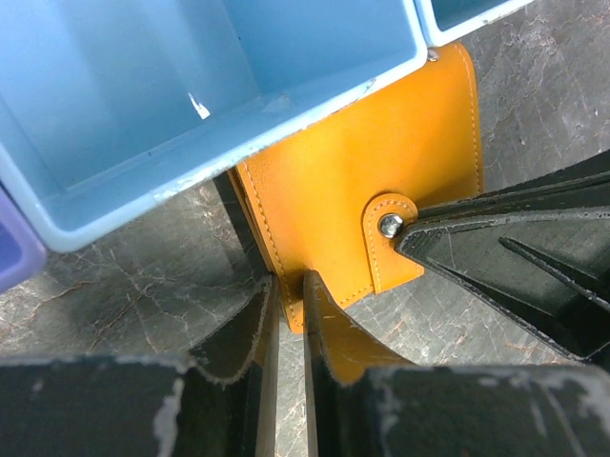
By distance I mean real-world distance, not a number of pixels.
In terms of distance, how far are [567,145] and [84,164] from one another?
0.248 metres

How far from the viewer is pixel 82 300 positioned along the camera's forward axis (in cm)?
12.2

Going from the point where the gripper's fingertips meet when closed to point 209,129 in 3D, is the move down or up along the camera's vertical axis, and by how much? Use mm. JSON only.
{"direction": "up", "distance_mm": 49}

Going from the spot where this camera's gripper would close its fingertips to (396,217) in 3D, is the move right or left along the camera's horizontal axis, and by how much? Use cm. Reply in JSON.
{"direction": "right", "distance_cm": 3.9}

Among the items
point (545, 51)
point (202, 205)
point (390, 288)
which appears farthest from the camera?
point (545, 51)

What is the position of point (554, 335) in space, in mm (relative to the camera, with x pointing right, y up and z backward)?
(90, -39, -150)

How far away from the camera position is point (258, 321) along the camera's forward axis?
0.098m

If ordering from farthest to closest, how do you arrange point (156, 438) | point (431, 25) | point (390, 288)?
point (390, 288) → point (431, 25) → point (156, 438)

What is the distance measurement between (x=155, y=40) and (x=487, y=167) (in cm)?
16.1

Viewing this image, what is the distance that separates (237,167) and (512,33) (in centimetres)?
16.2

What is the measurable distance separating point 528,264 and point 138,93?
0.139 meters

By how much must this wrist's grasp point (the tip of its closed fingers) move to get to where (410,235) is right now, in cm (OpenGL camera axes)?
(4.3, 1.6, -0.1)

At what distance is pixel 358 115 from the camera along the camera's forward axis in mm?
142

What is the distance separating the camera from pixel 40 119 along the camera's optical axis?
0.109 m

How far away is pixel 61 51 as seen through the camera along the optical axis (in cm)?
10.9

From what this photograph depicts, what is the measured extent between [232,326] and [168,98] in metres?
0.072

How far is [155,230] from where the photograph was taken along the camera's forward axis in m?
0.130

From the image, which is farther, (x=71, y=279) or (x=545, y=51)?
(x=545, y=51)

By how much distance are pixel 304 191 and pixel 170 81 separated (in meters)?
0.054

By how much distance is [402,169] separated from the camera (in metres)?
0.157

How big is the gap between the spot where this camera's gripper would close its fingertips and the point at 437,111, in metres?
0.085

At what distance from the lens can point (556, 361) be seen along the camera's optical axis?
0.867 ft

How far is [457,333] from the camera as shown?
0.211 m

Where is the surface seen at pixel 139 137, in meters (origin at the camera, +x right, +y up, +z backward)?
(-0.049, 0.027, -0.121)

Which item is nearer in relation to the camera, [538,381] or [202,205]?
[538,381]

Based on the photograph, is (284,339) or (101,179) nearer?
(284,339)

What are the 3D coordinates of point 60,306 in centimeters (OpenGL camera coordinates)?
(-7.2, -2.3, -11.9)
